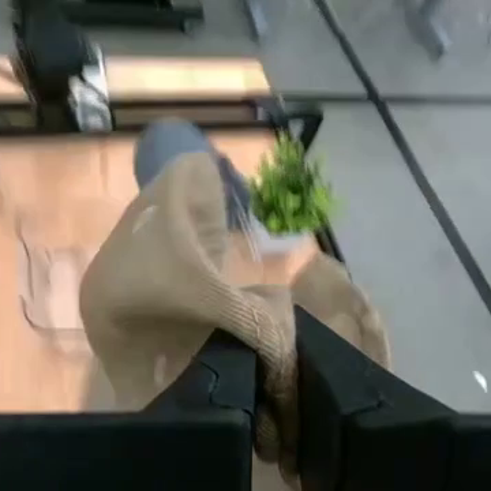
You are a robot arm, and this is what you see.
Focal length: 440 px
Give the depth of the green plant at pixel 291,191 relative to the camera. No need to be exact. Estimated at 21in.
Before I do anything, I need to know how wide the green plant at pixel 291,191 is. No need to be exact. I'd estimate 4in.
